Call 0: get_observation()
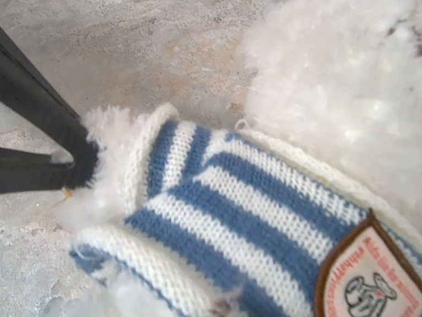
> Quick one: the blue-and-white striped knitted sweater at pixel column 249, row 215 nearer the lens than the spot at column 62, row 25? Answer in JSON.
{"answer": true}
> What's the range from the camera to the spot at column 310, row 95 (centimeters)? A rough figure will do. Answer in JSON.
{"answer_cm": 14}
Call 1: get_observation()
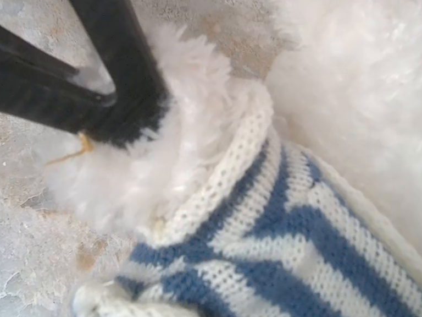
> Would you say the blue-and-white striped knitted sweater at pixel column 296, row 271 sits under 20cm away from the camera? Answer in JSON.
{"answer": true}
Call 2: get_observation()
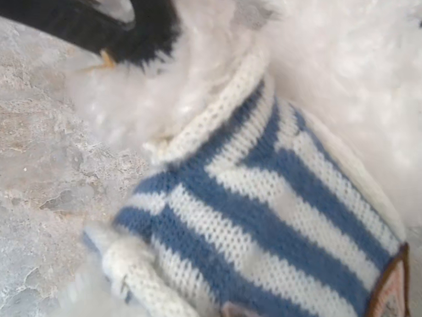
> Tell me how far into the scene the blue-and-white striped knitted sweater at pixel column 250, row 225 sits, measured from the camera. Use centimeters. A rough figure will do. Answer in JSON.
{"answer_cm": 10}
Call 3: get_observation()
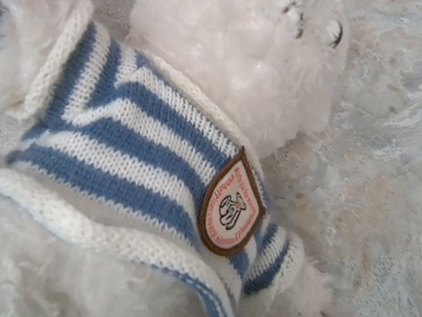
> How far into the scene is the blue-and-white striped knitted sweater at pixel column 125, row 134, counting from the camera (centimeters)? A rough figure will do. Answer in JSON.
{"answer_cm": 13}
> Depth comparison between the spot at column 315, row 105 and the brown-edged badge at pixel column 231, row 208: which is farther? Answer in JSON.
{"answer": "spot at column 315, row 105"}
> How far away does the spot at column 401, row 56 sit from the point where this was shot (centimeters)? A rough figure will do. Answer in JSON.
{"answer_cm": 29}
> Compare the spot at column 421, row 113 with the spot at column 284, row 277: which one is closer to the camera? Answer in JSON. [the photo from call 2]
{"answer": "spot at column 284, row 277"}
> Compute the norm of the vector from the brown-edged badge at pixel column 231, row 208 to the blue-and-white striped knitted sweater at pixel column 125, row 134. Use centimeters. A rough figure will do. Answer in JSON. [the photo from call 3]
{"answer_cm": 5}
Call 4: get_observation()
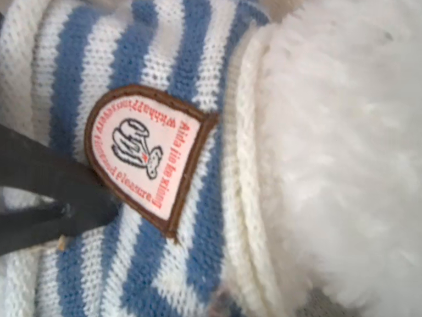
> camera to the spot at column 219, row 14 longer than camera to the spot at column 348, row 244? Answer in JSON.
{"answer": true}
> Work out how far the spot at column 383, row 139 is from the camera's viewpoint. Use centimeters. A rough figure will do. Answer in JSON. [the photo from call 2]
{"answer_cm": 14}
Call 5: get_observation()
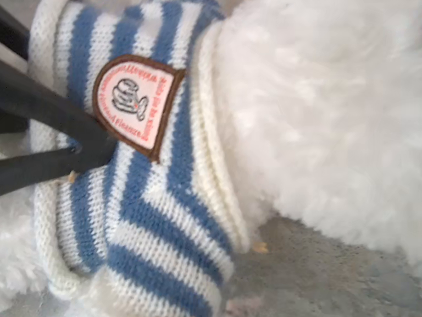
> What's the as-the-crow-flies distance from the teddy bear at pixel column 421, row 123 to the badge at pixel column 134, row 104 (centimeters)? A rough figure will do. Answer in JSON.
{"answer_cm": 9}
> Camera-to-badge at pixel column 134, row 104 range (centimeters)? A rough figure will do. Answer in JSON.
{"answer_cm": 14}
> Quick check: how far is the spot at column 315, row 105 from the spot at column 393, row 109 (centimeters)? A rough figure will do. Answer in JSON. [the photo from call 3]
{"answer_cm": 12}
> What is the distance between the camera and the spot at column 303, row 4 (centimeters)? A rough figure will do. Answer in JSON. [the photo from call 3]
{"answer_cm": 16}
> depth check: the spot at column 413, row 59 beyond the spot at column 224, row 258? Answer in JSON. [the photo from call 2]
{"answer": true}
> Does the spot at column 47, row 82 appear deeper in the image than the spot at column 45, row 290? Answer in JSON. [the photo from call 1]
{"answer": false}
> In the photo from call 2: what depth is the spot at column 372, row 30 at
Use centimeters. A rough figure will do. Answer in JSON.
{"answer_cm": 15}
